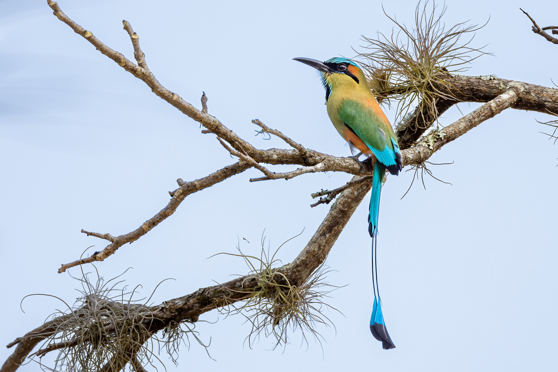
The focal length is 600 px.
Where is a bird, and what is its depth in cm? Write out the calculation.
Location: (366, 140)
Endpoints: (346, 60), (393, 347)
Span in the image = √((393 − 346)² + (347 − 60)²) = 291 px
Real span ≈ 32.0 cm
Depth = focal length × real span / span in the image = 600 × 32.0 / 291 = 66.0 cm
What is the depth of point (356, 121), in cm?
65.1
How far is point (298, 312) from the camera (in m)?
0.654
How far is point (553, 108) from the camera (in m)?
0.755
